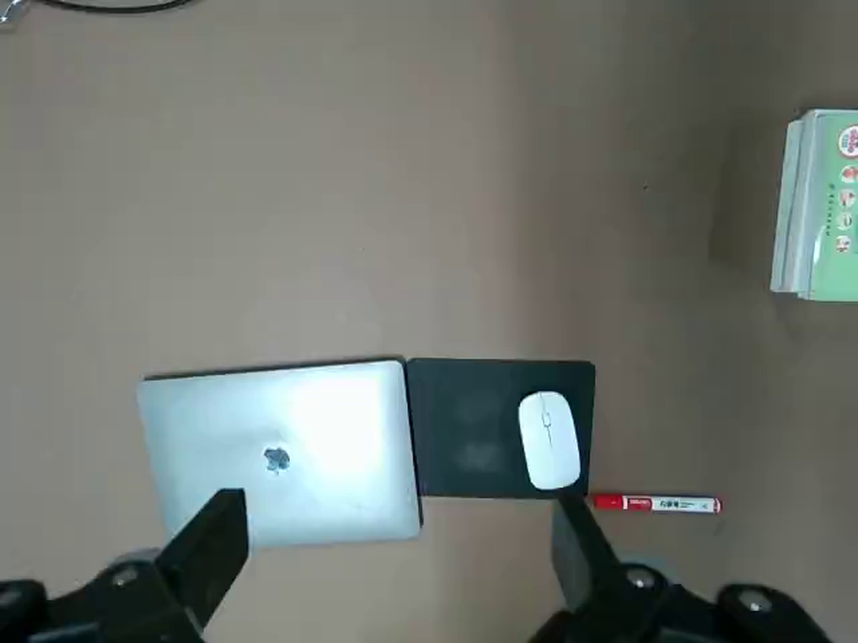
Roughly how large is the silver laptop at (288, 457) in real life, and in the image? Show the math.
True size ≈ 30.3 cm
Edges: (153, 469), (410, 448)
Size in pixels = √((410 − 153)² + (469 − 448)²) = 258 px
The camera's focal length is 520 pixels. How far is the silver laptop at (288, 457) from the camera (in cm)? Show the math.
Depth = focal length × true size ÷ size in pixels = 520 × 30.3 ÷ 258 = 61.1 cm
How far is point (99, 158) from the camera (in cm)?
55.5
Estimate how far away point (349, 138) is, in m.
0.54
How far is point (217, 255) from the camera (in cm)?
56.7
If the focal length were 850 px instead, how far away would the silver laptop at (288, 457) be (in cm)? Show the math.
Depth = focal length × true size ÷ size in pixels = 850 × 30.3 ÷ 258 = 99.8 cm
